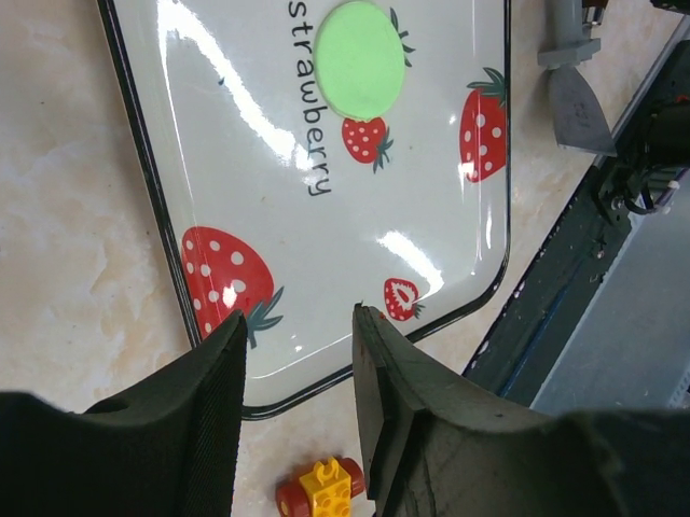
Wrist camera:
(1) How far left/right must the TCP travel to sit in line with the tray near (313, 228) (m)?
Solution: right: 0.004 meters
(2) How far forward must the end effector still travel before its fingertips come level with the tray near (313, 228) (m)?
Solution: about 0.121 meters
